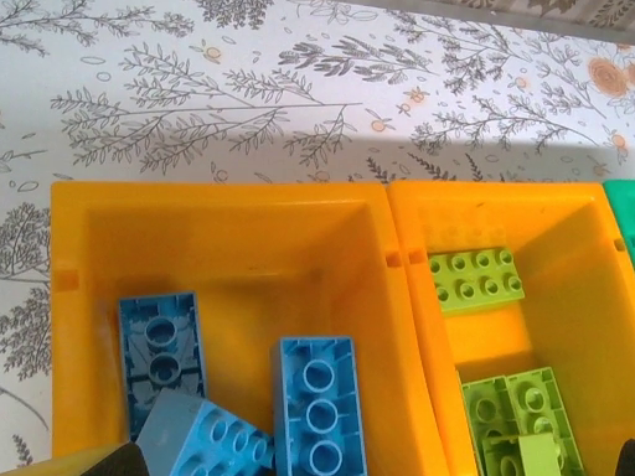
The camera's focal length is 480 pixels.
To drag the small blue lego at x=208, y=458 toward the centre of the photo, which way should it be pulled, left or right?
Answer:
right
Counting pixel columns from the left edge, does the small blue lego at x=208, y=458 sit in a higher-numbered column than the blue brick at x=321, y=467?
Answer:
no
